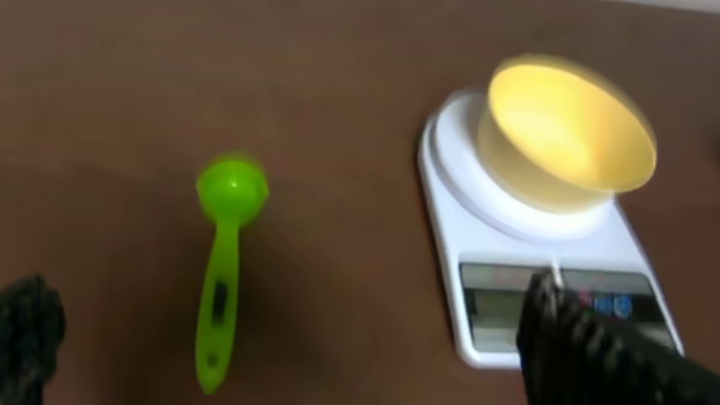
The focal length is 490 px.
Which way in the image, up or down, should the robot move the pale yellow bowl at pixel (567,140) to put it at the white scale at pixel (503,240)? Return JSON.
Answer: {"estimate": "down"}
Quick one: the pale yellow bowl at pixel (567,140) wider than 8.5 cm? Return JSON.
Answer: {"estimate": true}
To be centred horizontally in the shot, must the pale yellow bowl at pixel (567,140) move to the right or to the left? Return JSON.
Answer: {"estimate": "left"}
